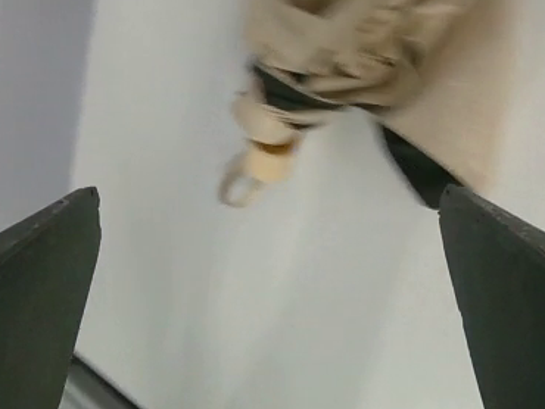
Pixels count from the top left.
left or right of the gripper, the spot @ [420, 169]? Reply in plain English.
Looks like right.
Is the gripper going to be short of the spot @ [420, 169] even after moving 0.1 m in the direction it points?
No.
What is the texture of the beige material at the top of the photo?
Crumpled and wrinkled
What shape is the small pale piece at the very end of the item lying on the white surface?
It is shaped like a loop or ring.
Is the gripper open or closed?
The gripper is open, with a wide gap between its two fingers.
